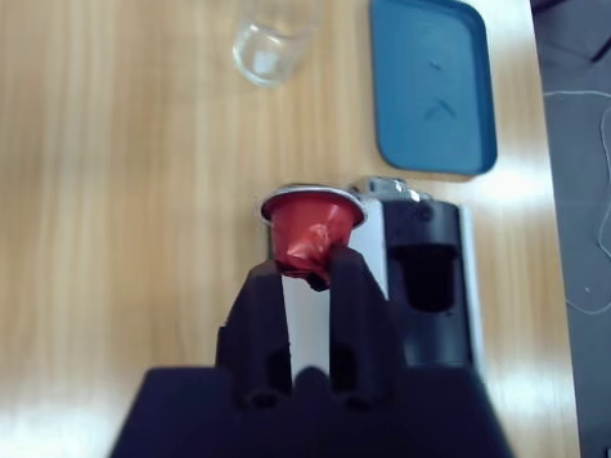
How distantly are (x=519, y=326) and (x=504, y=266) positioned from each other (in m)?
0.08

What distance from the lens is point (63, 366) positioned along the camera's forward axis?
317 millimetres

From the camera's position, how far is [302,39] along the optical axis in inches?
18.25

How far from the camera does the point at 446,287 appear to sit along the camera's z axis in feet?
0.65

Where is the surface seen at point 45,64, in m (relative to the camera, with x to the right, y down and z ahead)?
(-0.239, -0.150, 0.371)

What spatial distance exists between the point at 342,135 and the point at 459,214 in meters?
0.26

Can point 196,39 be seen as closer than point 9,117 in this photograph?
No

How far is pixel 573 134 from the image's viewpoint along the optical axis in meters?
1.65

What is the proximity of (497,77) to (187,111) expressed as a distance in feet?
1.36

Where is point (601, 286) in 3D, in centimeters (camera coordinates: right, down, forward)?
(121.9, 23.4, 153.6)

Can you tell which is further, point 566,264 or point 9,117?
point 566,264

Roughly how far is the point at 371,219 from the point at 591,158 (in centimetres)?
190.6

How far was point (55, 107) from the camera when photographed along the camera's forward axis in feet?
1.20

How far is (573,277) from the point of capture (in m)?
1.50

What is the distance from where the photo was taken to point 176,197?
1.246ft

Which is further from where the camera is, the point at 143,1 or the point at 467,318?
the point at 143,1

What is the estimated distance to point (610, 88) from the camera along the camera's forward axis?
1.79m

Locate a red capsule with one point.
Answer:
(310, 233)
